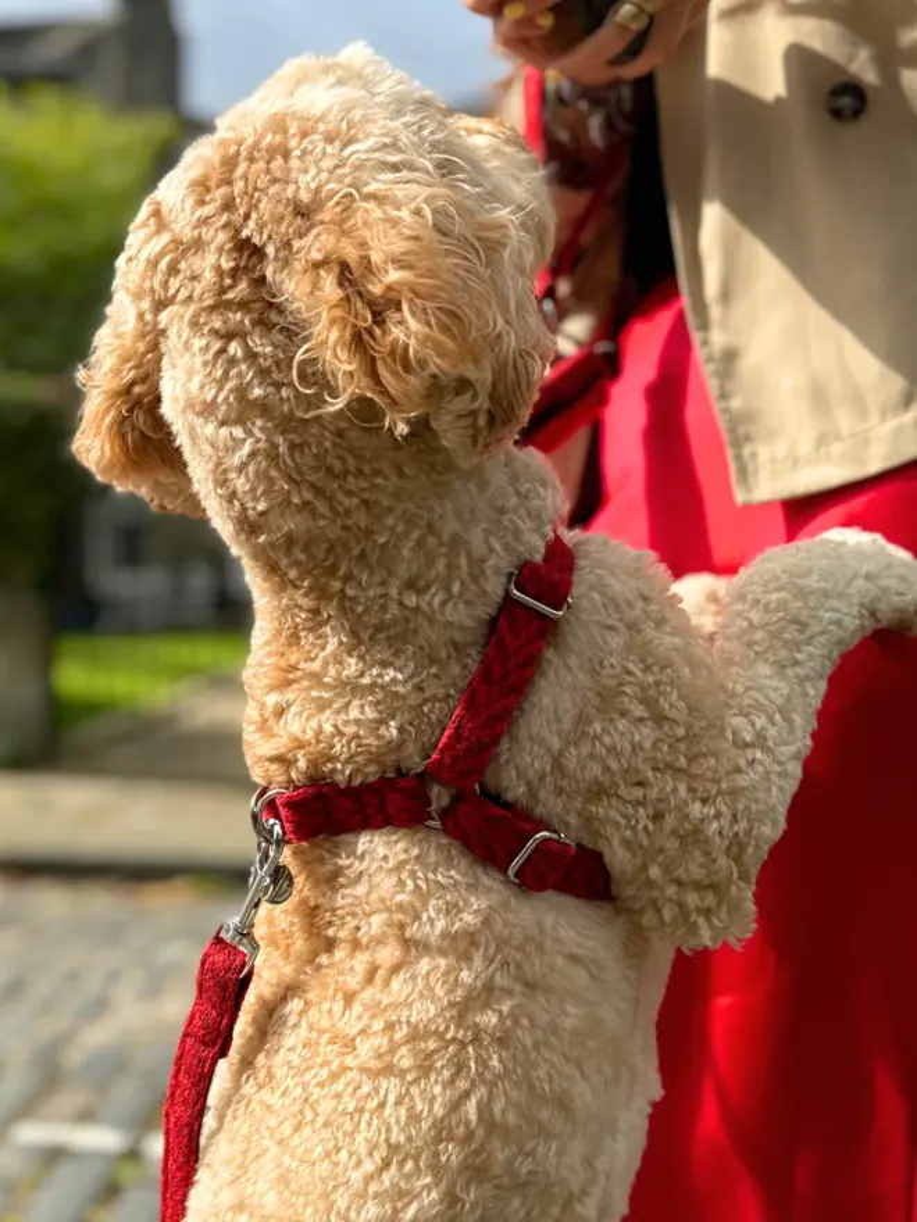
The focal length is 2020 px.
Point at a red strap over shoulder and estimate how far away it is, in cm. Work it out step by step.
Pixel: (505, 668)
Edges: (449, 785), (566, 543)
Size in pixels = √((566 − 449)² + (785 − 543)²) = 269 px
Actual size ≈ 10.8 cm
Depth = focal length × actual size / size in pixels = 2020 × 10.8 / 269 = 81.1 cm
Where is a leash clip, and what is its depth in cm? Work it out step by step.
Pixel: (260, 879)
Edges: (243, 974), (278, 790)
Size in pixels = √((278 − 243)² + (974 − 790)²) = 187 px
Actual size ≈ 7.6 cm
Depth = focal length × actual size / size in pixels = 2020 × 7.6 / 187 = 82.1 cm
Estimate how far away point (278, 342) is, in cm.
79.1
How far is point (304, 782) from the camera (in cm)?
83.1
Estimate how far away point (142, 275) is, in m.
0.821
